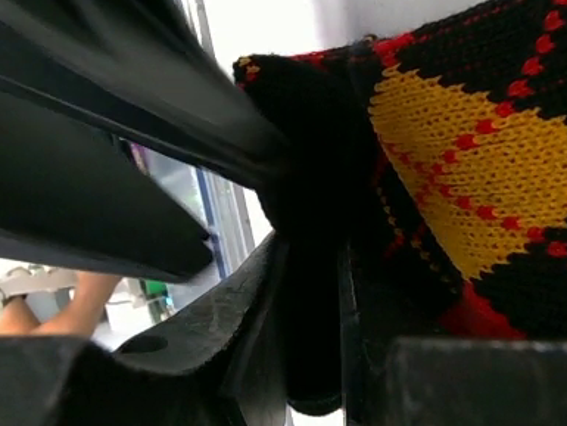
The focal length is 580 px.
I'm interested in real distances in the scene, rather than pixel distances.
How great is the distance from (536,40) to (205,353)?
0.185 feet

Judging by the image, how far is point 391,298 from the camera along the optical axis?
96 mm

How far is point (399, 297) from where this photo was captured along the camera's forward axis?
0.097m

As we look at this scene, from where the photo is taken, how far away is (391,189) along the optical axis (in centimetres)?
11.5

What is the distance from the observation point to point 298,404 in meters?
0.136

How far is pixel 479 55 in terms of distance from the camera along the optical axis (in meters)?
0.076

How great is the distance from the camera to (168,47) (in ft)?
0.357

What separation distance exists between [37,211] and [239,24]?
14.9 centimetres

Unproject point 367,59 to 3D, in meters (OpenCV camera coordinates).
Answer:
(0.014, -0.026, 0.096)

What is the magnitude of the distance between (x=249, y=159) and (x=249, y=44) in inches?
5.32

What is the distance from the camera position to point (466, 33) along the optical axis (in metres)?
0.077

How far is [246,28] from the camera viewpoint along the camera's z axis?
223 mm

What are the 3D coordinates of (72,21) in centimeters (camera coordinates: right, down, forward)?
(-3.4, -3.1, 9.4)

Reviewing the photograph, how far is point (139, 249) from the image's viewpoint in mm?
115

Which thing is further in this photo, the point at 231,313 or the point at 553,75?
the point at 231,313

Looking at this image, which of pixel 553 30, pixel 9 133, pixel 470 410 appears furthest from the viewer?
pixel 9 133

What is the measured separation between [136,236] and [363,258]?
45mm

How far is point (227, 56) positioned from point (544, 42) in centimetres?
20.5

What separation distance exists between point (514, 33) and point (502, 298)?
0.040 metres

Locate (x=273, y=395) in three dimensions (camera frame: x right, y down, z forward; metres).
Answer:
(-0.002, 0.031, 0.103)

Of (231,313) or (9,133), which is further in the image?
(9,133)

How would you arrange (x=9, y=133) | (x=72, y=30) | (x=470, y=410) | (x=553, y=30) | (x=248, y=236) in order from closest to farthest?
(x=470, y=410), (x=553, y=30), (x=72, y=30), (x=9, y=133), (x=248, y=236)

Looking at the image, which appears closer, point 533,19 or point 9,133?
point 533,19
